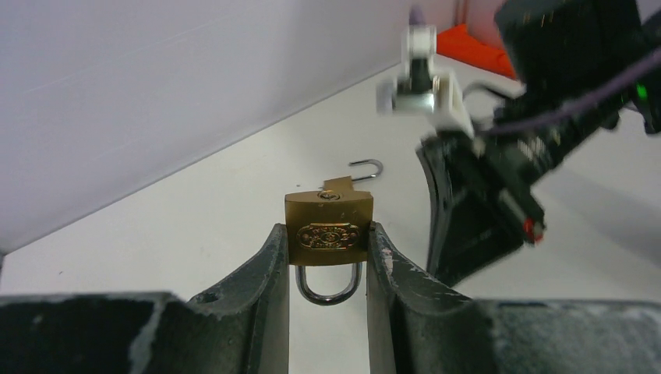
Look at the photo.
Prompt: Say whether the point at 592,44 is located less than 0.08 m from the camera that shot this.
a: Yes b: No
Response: b: No

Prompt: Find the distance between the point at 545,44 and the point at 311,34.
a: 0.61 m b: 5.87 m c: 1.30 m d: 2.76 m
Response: a: 0.61 m

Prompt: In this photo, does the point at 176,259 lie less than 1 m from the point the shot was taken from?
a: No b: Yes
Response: b: Yes

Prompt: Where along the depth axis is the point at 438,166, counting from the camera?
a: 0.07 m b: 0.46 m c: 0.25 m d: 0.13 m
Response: c: 0.25 m

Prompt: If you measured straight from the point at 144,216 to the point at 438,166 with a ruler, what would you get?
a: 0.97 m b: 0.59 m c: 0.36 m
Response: b: 0.59 m

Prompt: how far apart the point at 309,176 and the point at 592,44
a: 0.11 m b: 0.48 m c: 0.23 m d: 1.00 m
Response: b: 0.48 m

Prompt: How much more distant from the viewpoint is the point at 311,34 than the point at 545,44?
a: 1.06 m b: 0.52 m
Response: b: 0.52 m

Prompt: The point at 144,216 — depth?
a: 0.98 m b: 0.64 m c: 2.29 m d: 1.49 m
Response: b: 0.64 m

